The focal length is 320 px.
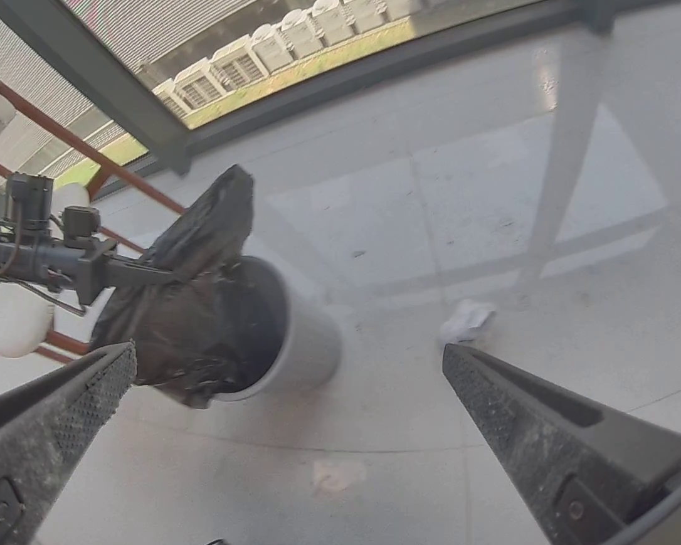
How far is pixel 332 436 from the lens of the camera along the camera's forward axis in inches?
23.98

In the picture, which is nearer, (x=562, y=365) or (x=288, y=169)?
(x=562, y=365)

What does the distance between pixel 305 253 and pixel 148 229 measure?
2.118 feet

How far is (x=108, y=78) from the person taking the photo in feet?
2.397

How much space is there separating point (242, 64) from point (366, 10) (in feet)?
1.430

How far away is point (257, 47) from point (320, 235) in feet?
2.105

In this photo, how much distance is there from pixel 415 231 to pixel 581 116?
47.3 cm

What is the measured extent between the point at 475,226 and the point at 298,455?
1.848 ft

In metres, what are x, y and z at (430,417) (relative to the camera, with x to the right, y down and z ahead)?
(0.158, 0.255, 0.562)

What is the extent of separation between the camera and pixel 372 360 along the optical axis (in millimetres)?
630

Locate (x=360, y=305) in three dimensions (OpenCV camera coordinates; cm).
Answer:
(4.0, 6.6, 67.2)

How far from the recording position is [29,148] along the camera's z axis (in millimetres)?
1015

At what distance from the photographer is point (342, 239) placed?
0.731m

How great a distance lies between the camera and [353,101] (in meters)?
0.851

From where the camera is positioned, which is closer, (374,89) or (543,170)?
(543,170)

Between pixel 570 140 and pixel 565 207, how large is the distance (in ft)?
0.552

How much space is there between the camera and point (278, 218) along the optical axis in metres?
0.816

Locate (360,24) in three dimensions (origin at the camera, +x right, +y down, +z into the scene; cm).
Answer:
(8.0, -71.8, 78.0)

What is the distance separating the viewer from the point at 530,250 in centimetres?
57.9

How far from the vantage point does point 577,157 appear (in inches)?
22.94
